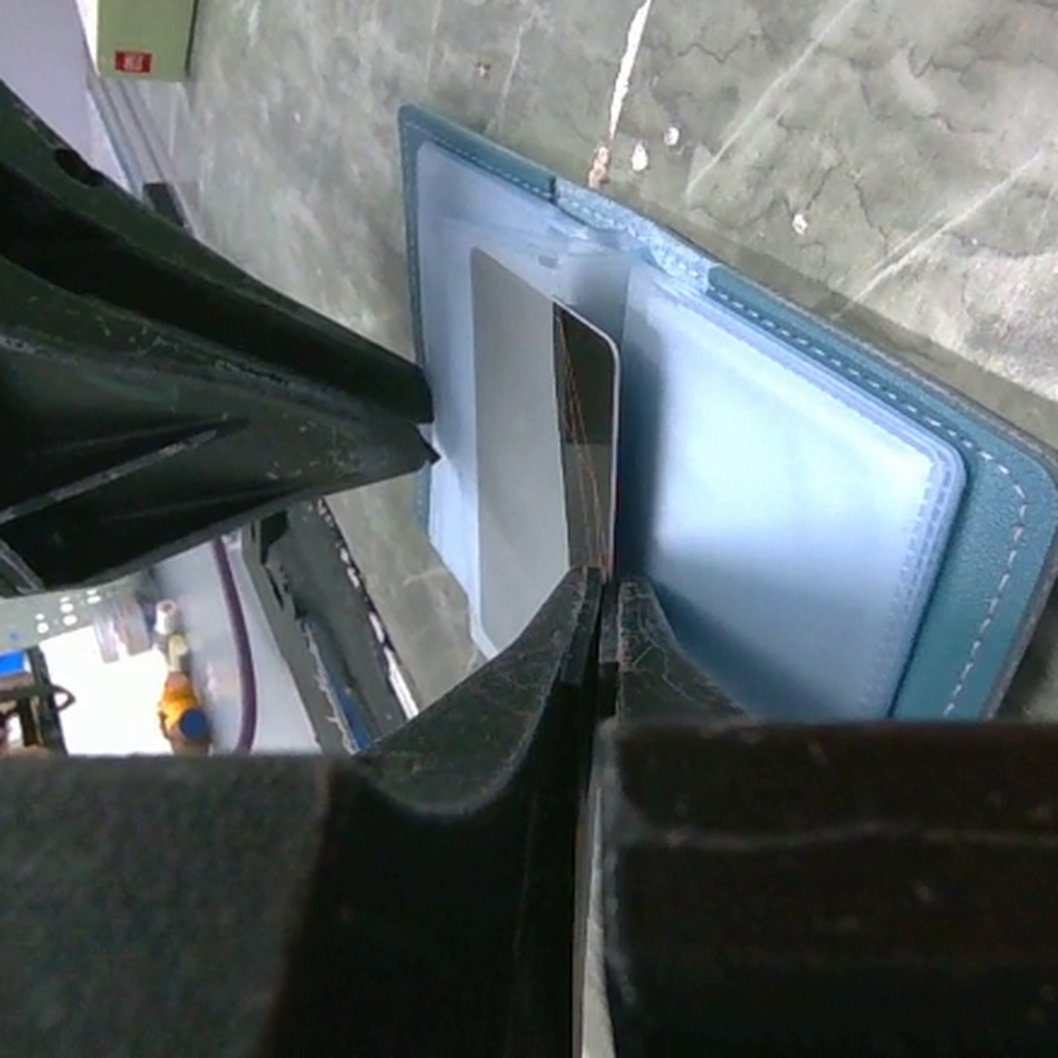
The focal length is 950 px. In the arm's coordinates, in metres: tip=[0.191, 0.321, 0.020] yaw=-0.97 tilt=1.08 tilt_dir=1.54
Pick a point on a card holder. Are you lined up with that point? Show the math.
Card holder: pixel (904, 609)
Where the gripper would land if lowered straight down: (678, 564)
Offset right in the image ≈ 0.052 m
Offset up in the image ≈ 0.017 m (as if seen from straight overhead; perspective puts the point's pixel below the landing spot)
Image right, in the arm's axes = (cos(yaw), sin(yaw)) = (cos(-0.97), sin(-0.97)) = (0.565, -0.825)
Image up, in the arm's axes = (-sin(yaw), cos(yaw)) = (0.825, 0.565)
Move = offset right × image right + offset up × image up = 0.052 × (0.565, -0.825) + 0.017 × (0.825, 0.565) = (0.043, -0.033) m
New position = tip + move = (0.191, 0.321) + (0.043, -0.033) = (0.234, 0.288) m
Distance to move = √(0.043² + (-0.033)²) = 0.054 m
Lined up (within 0.02 m)? 0.054 ≥ 0.02, so no
